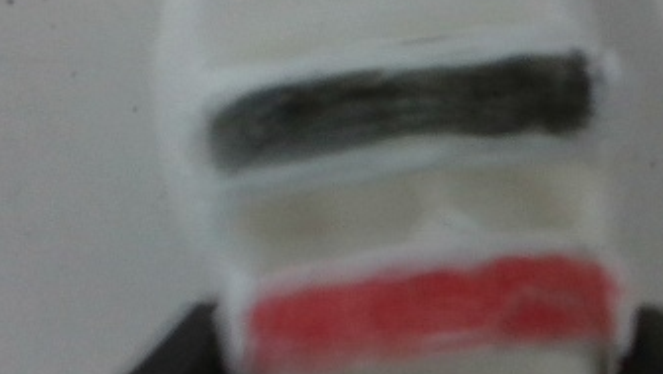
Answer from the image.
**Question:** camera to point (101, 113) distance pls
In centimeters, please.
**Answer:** 12.6 centimeters from the camera.

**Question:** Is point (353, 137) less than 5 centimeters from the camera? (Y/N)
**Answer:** N

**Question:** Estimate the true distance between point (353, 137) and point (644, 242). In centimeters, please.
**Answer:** ~6.7 centimeters

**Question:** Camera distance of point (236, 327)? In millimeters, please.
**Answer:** 102 millimeters, roughly.

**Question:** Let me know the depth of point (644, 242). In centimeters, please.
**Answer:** The depth is 14.0 centimeters.

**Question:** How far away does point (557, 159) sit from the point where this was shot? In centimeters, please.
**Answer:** Close to 9.6 centimeters.

